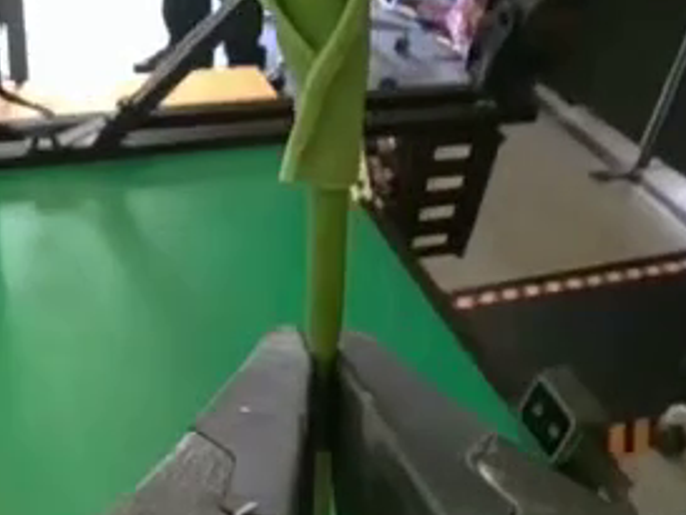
what depth is the surface at (511, 473) at
(in m) Just the number.
Answer: 0.069
In this picture, how far from the camera is the surface at (611, 383)? (in m) Just the number.
Answer: 1.934
From the camera, how far is the surface at (566, 212)? (in m) Just the number.
Answer: 2.482
Depth check: which is nearer the camera, the surface at (438, 13) or the surface at (310, 41)?
Answer: surface at (310, 41)
Give me the range from the camera to the surface at (576, 418). (in m) Just the number.
Answer: 0.540
Tell me the distance from the viewpoint to the surface at (559, 463). (in m) Just the number.
Answer: 0.560
Can you estimate how far the surface at (611, 383) is from the surface at (566, 212)? (in m) Just the number.
Answer: 0.691
